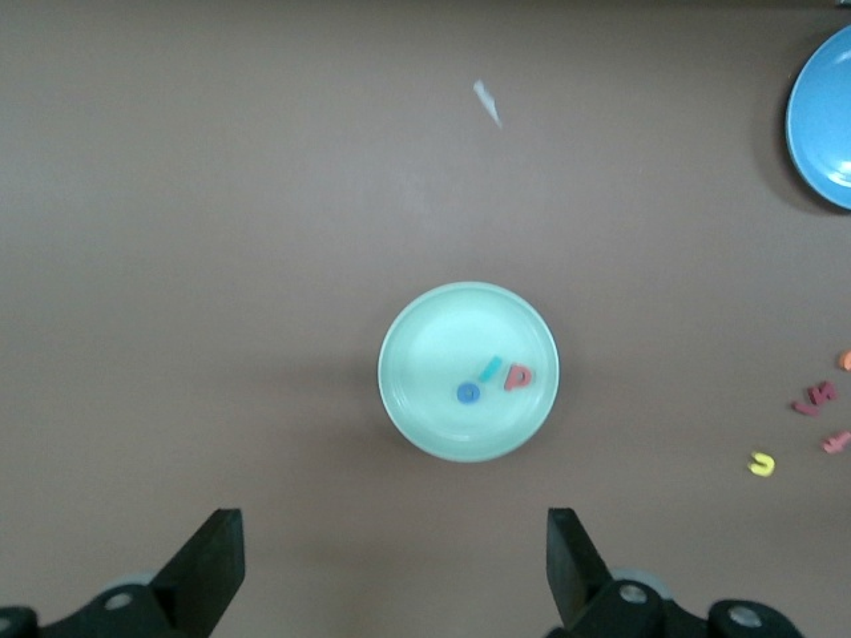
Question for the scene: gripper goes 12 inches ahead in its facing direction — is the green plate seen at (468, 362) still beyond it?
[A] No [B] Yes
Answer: [B] Yes
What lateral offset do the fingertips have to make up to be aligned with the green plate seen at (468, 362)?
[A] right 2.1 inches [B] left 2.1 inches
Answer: [A] right 2.1 inches
